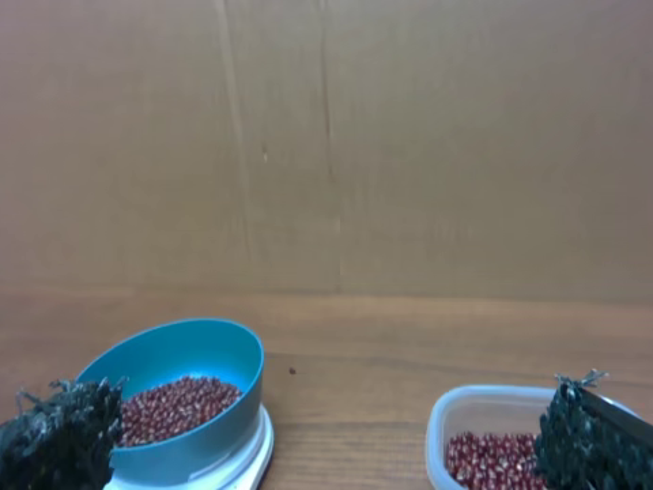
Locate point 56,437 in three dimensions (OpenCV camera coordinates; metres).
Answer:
(-0.045, 0.032, 0.075)

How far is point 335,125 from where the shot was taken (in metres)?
0.61

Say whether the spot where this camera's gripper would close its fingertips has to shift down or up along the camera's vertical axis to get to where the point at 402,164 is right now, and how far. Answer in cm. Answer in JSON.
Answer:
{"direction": "up", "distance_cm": 14.5}

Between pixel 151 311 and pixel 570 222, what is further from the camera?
pixel 151 311

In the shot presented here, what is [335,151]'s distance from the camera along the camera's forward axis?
2.030ft

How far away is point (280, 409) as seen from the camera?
1.559 feet

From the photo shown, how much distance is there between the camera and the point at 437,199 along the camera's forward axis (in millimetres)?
608

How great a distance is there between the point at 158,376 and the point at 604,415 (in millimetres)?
449

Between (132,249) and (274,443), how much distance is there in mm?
480

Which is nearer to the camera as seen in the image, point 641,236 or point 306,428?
point 306,428

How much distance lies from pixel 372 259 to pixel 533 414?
1.127ft

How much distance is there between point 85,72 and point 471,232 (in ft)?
2.04

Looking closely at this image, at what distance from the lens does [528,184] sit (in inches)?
22.43

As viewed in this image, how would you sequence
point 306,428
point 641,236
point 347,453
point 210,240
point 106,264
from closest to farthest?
1. point 347,453
2. point 306,428
3. point 641,236
4. point 210,240
5. point 106,264

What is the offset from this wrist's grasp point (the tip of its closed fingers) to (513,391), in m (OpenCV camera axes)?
(0.154, 0.087, 0.268)

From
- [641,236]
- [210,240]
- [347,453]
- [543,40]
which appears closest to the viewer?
[347,453]

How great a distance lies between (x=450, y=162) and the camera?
1.920ft

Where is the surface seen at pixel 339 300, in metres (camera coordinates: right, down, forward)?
(0.021, 0.084, 0.678)

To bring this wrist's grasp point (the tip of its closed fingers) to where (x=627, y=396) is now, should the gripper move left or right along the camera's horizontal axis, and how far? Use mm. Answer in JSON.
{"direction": "right", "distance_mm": 304}

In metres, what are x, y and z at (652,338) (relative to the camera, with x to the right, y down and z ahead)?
(0.391, 0.112, 0.515)

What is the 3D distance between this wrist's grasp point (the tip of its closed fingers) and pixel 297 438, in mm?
376

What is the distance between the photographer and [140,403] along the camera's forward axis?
1.364 feet

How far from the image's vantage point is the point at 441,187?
60.0 cm

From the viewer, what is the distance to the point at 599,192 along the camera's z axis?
0.55m

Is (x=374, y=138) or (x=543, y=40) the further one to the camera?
(x=374, y=138)

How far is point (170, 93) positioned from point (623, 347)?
2.247ft

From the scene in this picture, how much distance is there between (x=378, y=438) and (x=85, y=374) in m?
0.28
